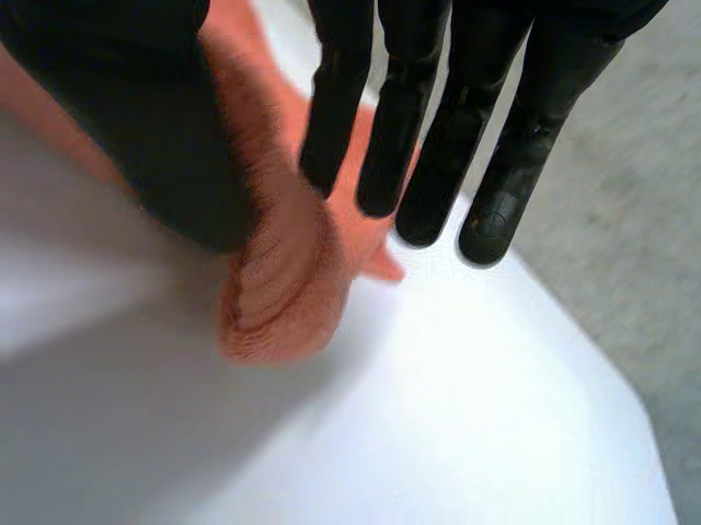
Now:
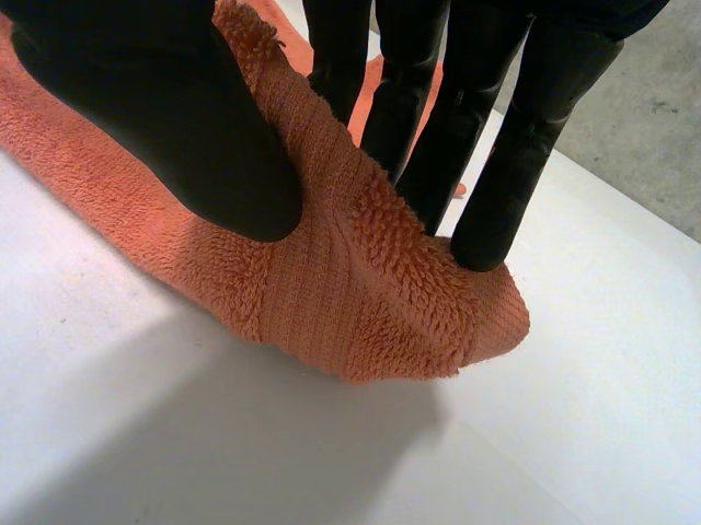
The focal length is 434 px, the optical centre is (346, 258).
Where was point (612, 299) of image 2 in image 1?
[519, 418]
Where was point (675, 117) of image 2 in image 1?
[605, 233]
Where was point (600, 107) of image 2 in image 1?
[545, 205]
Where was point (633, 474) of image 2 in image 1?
out of view
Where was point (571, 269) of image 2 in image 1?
[487, 381]
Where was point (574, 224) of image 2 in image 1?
[499, 325]
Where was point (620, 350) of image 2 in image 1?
[516, 482]
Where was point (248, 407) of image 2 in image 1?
out of view
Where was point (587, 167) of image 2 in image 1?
[521, 257]
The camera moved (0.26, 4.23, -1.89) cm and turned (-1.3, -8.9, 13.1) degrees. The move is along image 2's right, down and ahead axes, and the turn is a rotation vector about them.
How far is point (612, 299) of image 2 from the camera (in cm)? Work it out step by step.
In image 1: (519, 418)
Lens distortion: small
Corrected for the turn = (519, 418) rotated by (1.3, 8.9, -13.1) degrees = (635, 365)
Parallax in y = 365 - 299 = 66 px
Pixels from centre = 365 - 258 = 107 px
Depth = (focal length * move down - pixels from centre * move ahead) / parallax = (434 * 4.23 - 107 * (-1.89)) / 66 = (1835.82 - (-202.23)) / 66 = 2038.05 / 66 = 30.9 cm
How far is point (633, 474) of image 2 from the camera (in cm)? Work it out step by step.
In image 1: out of view, so can't triangulate
Estimated depth ≈ 18.9 cm
